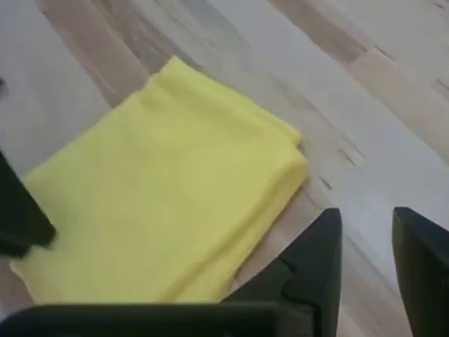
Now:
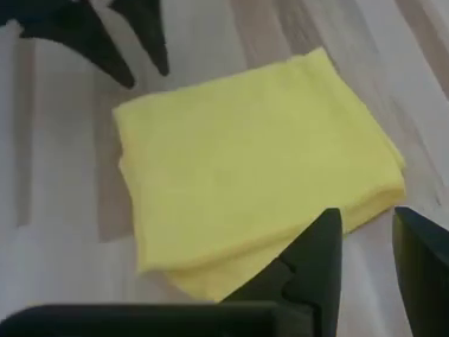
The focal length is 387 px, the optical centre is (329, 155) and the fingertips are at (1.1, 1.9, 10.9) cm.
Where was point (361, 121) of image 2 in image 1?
[241, 113]
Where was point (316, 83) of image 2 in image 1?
[185, 94]
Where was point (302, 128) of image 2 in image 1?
[185, 146]
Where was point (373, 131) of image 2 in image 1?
[256, 117]
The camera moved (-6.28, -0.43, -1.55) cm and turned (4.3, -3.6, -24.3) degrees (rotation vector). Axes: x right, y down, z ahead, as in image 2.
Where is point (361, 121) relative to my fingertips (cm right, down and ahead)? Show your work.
Match in image 1: (241, 113)
Lens distortion: small
Without the rotation = (241, 113) rotated by (-4.3, 3.6, 24.3) degrees = (285, 115)
Disparity in x = 285 − 361 = -76 px
Pixels from centre = 285 − 329 = -44 px
Depth = (focal length × move right − pixels from centre × move ahead) ÷ disparity = (387 × (-6.28) − (-44) × (-1.55)) ÷ (-76) = (-2430.36 − 68.2) ÷ (-76) = -2498.56 ÷ (-76) = 32.9 cm
Right of the camera = (x − centre x) × depth ÷ focal length = (361 − 329) × 32.9 ÷ 387 = 2.7 cm
Down from the camera = (y − centre y) × depth ÷ focal length = (121 − 155) × 32.9 ÷ 387 = -2.9 cm
Offset = (right, down, depth) − fingertips = (2.7, -2.9, 32.9) − (1.1, 1.9, 10.9) = (1.6, -4.8, 22.0) cm
Between the fingers? no
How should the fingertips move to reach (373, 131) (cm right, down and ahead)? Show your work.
Match in image 1: (256, 117)
Lens distortion: small
Without the rotation = (256, 117) rotated by (-4.3, 3.6, 24.3) degrees = (296, 124)
Disparity in x = 296 − 373 = -77 px
Pixels from centre = 296 − 329 = -33 px
Depth = (focal length × move right − pixels from centre × move ahead) ÷ disparity = (387 × (-6.28) − (-33) × (-1.55)) ÷ (-77) = (-2430.36 − 51.15) ÷ (-77) = -2481.51 ÷ (-77) = 32.2 cm
Right of the camera = (x − centre x) × depth ÷ focal length = (373 − 329) × 32.2 ÷ 387 = 3.7 cm
Down from the camera = (y − centre y) × depth ÷ focal length = (131 − 155) × 32.2 ÷ 387 = -2.0 cm
Offset = (right, down, depth) − fingertips = (3.7, -2.0, 32.2) − (1.1, 1.9, 10.9) = (2.6, -3.9, 21.3) cm
Between the fingers? no
